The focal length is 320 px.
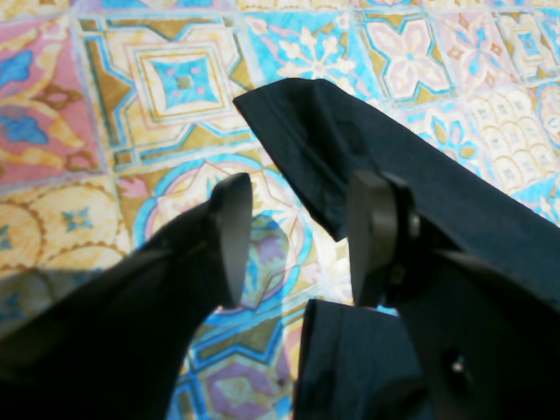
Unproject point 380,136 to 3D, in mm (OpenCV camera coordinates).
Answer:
(70, -52, 217)

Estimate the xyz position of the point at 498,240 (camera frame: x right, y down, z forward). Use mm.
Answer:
(168, 23, 228)

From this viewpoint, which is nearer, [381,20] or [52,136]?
[52,136]

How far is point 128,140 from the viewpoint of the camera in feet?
0.55

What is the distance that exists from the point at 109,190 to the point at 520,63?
380 millimetres

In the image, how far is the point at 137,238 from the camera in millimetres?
157

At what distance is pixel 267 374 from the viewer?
0.16 meters

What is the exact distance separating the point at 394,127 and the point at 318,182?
7.9cm

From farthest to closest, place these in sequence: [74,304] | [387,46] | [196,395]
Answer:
[387,46], [196,395], [74,304]

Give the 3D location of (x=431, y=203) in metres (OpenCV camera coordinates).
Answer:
(0.109, -0.005, 0.217)

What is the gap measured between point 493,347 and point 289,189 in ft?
0.46

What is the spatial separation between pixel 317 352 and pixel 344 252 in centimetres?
5.7

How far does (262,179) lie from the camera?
184 mm

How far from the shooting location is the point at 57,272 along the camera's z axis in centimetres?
14.5

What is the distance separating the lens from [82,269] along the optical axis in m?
0.15

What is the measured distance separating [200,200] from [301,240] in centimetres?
5.9

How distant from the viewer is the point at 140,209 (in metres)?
0.16

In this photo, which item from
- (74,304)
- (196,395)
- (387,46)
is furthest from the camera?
(387,46)

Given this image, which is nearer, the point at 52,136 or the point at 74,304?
the point at 74,304

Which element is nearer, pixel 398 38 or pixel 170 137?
pixel 170 137

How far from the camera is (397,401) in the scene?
6.67 inches

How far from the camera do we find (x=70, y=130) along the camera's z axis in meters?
0.16

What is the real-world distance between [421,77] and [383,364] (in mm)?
216
